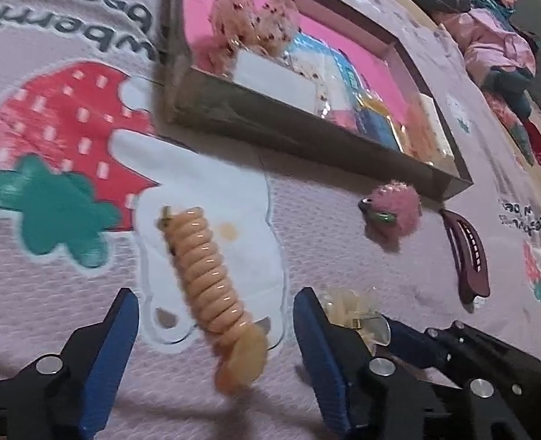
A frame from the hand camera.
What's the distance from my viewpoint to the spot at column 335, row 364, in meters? ~0.085 metres
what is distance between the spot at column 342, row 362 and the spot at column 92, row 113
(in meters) ~0.152 metres
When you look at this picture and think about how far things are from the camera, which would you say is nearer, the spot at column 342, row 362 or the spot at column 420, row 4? The spot at column 342, row 362
